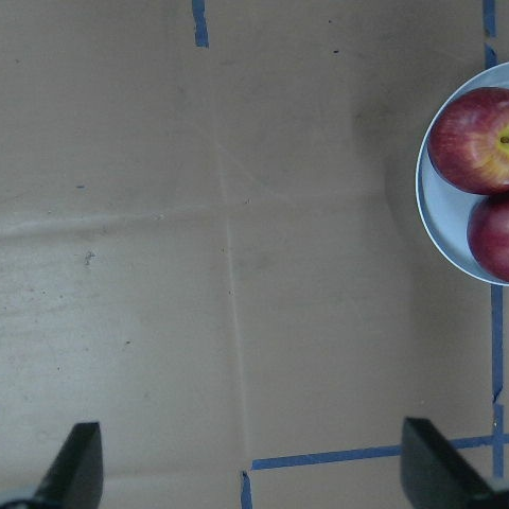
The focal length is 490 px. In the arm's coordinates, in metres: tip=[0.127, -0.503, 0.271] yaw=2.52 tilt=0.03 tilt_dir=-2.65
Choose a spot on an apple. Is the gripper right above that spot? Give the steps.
Apple: pixel (489, 137)
Spot straight below the gripper: (224, 297)
Gap right in the picture ~ 0.187 m
Gap up in the picture ~ 0.122 m
Picture right, in the arm's axes = (cos(yaw), sin(yaw)) = (cos(2.52), sin(2.52)) = (-0.813, 0.582)
Picture up, in the arm's axes = (-sin(yaw), cos(yaw)) = (-0.582, -0.813)
Move = gap right * picture right + gap up * picture up = 0.187 * (-0.813, 0.582) + 0.122 * (-0.582, -0.813) = (-0.223, 0.010) m
Target = tip + move = (0.127, -0.503) + (-0.223, 0.010) = (-0.096, -0.493) m
Distance to move = sqrt((-0.223)**2 + 0.010**2) = 0.223 m
Lined up (within 0.02 m)? 0.223 >= 0.02, so no
